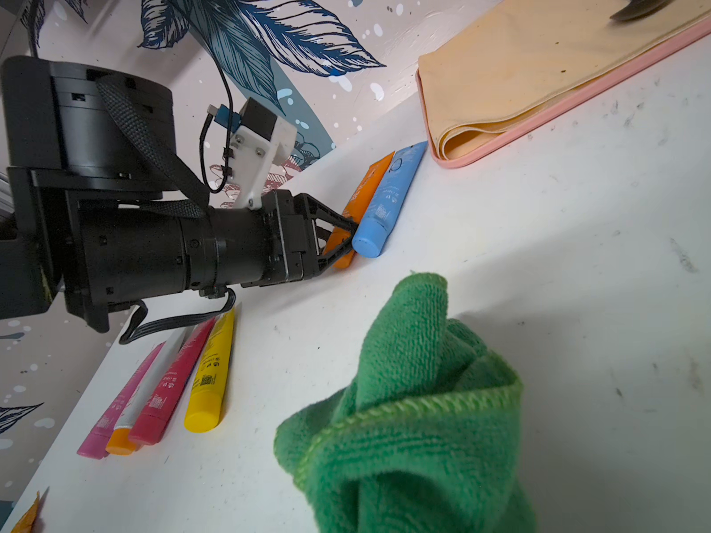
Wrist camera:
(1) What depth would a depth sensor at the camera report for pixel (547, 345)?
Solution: approx. 141 millimetres
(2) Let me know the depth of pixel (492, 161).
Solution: approx. 213 millimetres
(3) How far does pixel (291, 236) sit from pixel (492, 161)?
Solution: approx. 155 millimetres
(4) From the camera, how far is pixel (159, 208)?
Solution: approx. 183 millimetres
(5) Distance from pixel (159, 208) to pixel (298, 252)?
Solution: approx. 84 millimetres
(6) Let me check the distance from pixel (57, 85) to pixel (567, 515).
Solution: approx. 280 millimetres
